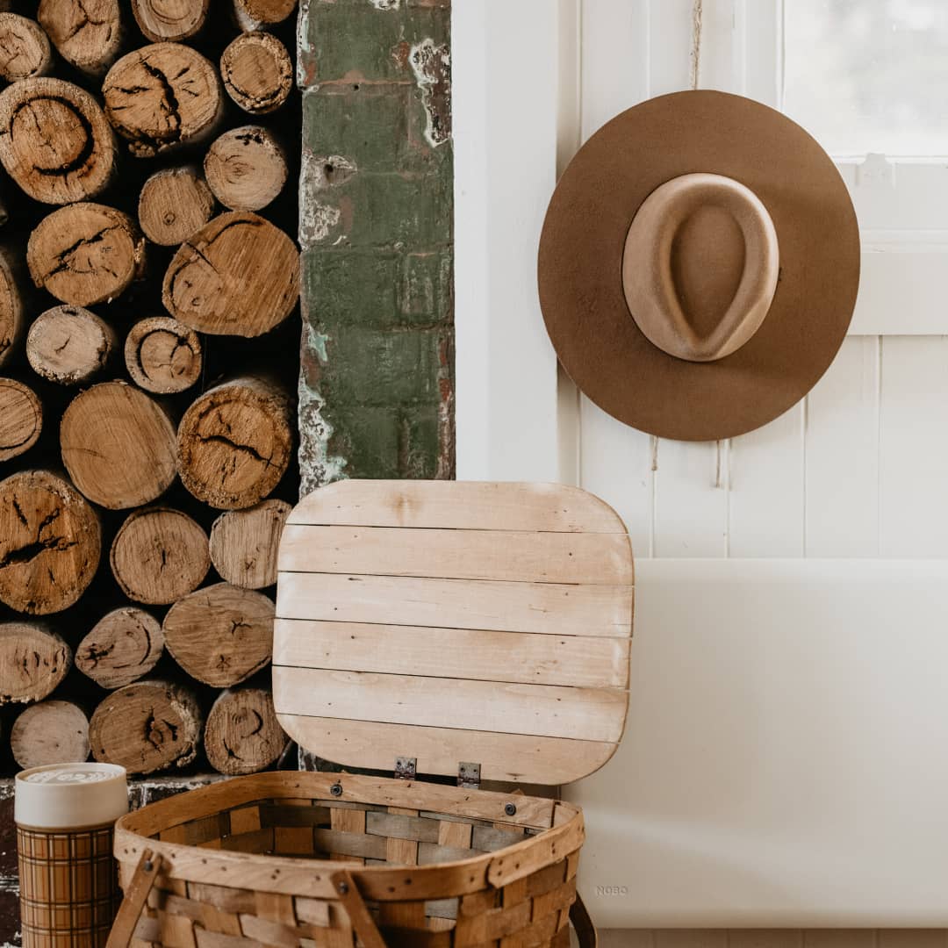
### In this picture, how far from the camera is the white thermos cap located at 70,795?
1.36 meters

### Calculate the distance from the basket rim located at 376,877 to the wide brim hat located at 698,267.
0.73 meters

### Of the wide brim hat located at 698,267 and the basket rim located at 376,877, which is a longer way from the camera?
the wide brim hat

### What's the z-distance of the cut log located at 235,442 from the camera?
1.64 meters

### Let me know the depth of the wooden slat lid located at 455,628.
1.46 meters

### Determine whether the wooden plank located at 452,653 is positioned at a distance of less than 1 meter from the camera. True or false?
false

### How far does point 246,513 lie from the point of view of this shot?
1.66 meters

